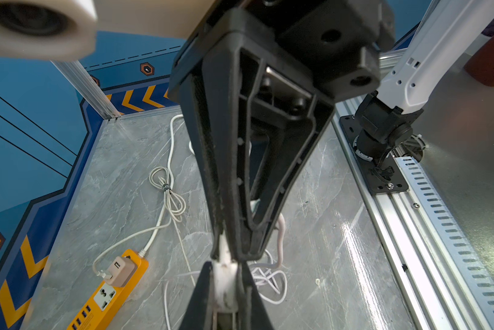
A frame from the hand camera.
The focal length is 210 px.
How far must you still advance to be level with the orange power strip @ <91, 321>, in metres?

0.140 m

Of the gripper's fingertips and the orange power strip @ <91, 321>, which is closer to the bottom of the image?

The orange power strip @ <91, 321>

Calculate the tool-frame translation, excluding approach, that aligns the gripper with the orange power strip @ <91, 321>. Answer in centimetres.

Left: 24.3 cm; down: 33.0 cm

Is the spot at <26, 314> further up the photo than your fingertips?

No

